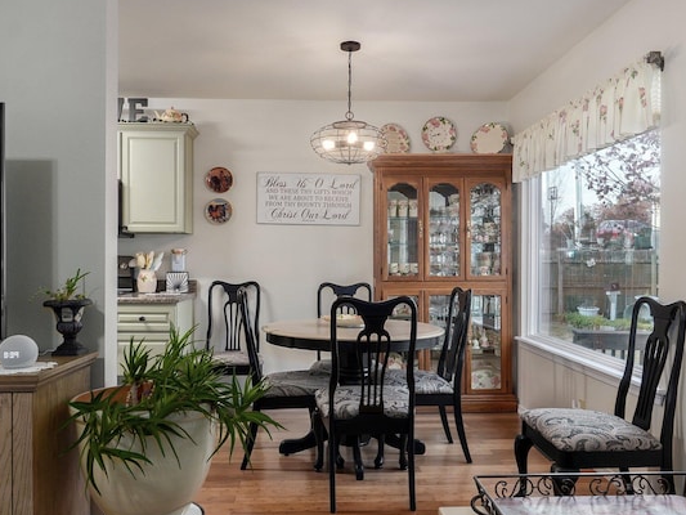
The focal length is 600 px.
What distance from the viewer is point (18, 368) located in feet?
6.10

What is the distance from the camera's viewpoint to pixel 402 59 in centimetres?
396

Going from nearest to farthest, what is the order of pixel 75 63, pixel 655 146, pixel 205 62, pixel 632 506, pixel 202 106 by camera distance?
pixel 632 506
pixel 75 63
pixel 655 146
pixel 205 62
pixel 202 106

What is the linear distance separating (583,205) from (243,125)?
272cm

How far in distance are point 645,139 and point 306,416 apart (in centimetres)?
297

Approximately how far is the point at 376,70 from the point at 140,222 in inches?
82.7

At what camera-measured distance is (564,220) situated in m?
4.11

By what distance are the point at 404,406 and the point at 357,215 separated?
7.81 feet

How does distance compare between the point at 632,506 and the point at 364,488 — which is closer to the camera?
the point at 632,506

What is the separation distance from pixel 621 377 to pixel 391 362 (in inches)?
77.1

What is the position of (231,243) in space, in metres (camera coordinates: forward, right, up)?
(4.95, -0.92, 0.11)

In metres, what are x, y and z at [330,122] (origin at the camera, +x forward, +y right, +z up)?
(4.97, -0.11, 1.11)

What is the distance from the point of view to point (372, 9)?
3164mm

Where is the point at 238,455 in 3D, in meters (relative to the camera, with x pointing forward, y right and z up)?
(3.63, -0.63, -1.19)

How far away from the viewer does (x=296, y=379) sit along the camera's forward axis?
352cm

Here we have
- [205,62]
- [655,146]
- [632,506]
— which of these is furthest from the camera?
[205,62]

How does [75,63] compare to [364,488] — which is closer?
[75,63]

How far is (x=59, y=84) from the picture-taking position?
89.0 inches

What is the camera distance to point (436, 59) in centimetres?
397

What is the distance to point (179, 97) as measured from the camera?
488 centimetres

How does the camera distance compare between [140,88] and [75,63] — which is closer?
[75,63]

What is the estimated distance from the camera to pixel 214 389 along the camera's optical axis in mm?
1922

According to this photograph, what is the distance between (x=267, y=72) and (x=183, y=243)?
5.18 ft
